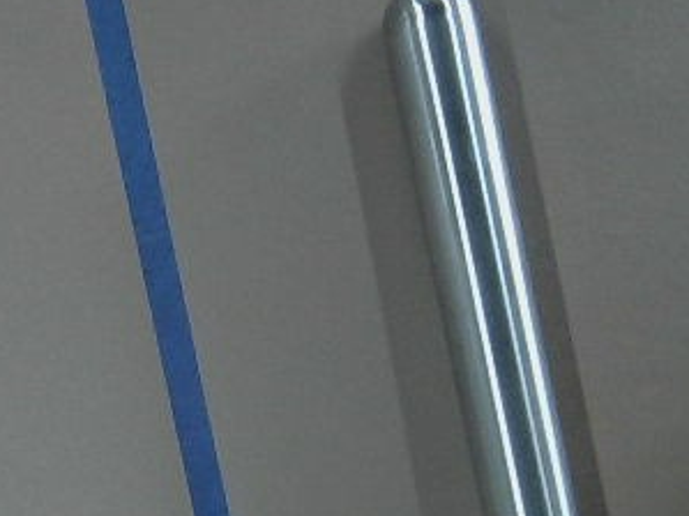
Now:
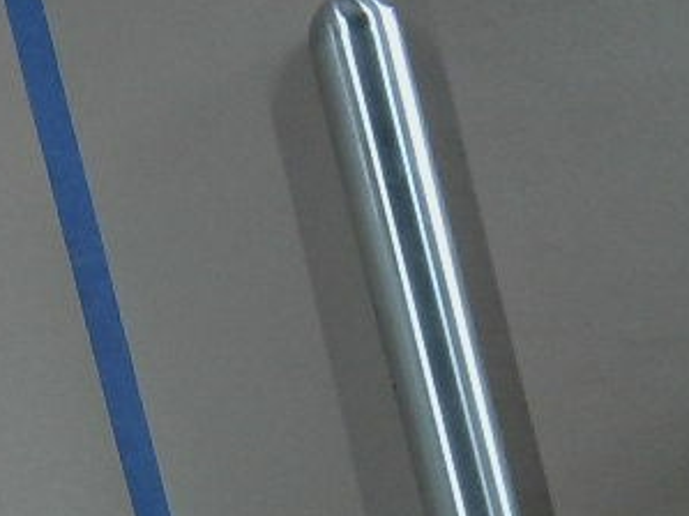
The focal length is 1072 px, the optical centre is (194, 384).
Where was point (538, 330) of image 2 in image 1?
[597, 323]
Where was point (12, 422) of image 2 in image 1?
[72, 398]
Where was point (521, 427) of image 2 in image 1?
[578, 419]
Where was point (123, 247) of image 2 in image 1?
[189, 227]
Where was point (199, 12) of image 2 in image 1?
out of view
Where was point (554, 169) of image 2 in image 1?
[619, 163]
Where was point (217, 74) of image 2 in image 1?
[289, 59]
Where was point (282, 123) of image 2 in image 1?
[351, 109]
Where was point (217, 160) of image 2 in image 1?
[286, 143]
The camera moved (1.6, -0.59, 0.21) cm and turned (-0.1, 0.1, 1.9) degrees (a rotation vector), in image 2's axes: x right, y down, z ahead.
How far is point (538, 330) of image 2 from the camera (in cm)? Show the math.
Same point in image 1: (597, 323)
Lens distortion: small
Corrected for the turn = (597, 323) rotated by (0.1, -0.1, -1.9) degrees = (593, 308)
Disparity in x = 593 − 538 = 55 px
Pixels from centre = 593 − 194 = 399 px
Depth = (focal length × move right − pixels from centre × move ahead) ÷ disparity = (1072 × 1.6 − 399 × 0.21) ÷ 55 = (1715.2 − 83.79) ÷ 55 = 1631.41 ÷ 55 = 29.7 cm
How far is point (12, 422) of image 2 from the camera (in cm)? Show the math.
Same point in image 1: (72, 398)
Lens distortion: small
Corrected for the turn = (72, 398) rotated by (0.1, -0.1, -1.9) degrees = (71, 400)
Disparity in x = 71 − 12 = 59 px
Pixels from centre = 71 − 194 = -123 px
Depth = (focal length × move right − pixels from centre × move ahead) ÷ disparity = (1072 × 1.6 − (-123) × 0.21) ÷ 59 = (1715.2 − (-25.83)) ÷ 59 = 1741.03 ÷ 59 = 29.5 cm
